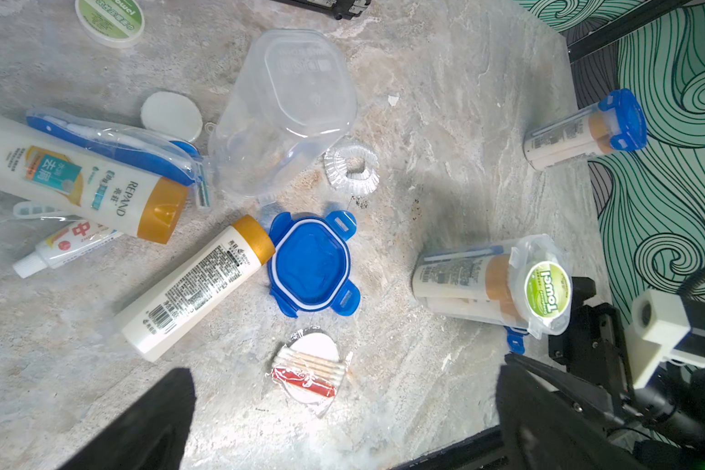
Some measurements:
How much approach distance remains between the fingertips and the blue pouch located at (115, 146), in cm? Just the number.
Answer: 14.2
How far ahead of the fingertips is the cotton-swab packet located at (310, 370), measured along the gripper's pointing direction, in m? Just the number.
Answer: 0.128
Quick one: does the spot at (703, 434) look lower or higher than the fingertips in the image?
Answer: lower
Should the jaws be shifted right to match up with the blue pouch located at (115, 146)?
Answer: no
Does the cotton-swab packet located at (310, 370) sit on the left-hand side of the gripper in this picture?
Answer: yes
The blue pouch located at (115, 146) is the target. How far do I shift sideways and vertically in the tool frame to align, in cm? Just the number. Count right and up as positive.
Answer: [-15.6, 2.5]
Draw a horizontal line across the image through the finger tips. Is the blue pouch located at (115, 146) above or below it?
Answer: above
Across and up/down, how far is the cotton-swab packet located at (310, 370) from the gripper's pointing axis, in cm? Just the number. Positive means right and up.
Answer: [-3.1, -17.3]
